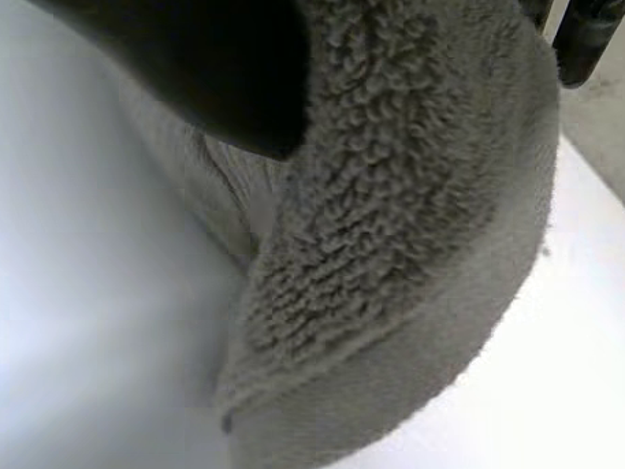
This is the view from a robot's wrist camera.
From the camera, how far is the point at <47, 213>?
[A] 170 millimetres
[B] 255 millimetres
B
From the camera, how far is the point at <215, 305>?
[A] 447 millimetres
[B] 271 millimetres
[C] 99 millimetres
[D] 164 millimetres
B
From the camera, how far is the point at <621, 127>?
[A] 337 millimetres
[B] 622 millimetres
B
